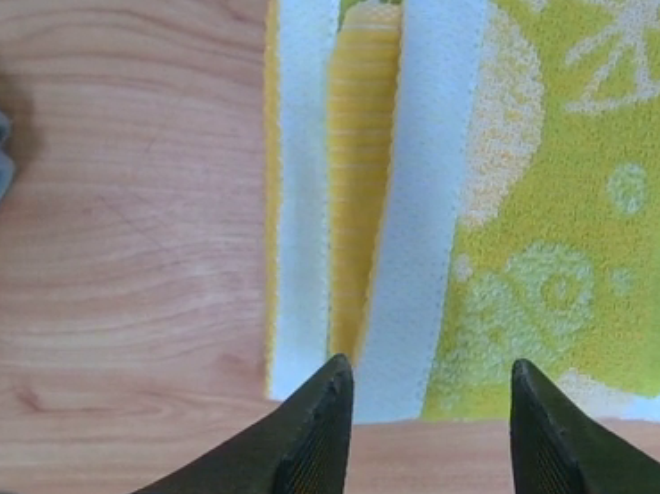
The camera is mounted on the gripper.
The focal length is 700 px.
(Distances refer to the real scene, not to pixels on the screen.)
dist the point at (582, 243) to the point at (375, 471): 9.5 cm.
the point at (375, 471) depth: 21.0 cm.
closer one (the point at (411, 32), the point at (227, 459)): The point at (227, 459).
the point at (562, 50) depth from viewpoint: 16.5 cm.
